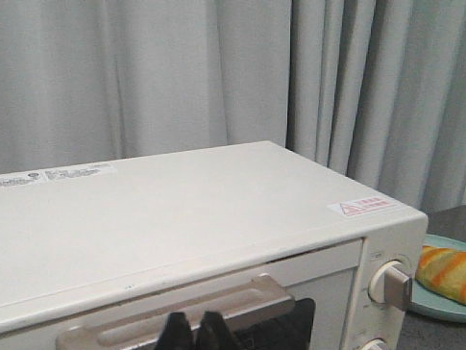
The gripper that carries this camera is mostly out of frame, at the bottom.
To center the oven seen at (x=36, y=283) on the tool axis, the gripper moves 3 inches left and 2 inches down.
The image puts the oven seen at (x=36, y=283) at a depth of 10 inches.
